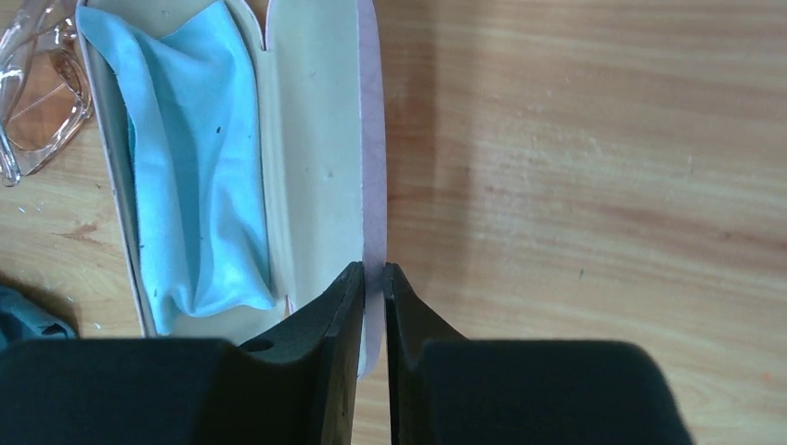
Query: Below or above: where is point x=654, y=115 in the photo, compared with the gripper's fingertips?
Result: above
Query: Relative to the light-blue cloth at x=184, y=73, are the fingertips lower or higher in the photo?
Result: lower
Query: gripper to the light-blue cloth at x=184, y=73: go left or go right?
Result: left
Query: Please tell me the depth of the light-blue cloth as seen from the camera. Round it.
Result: around 16 cm
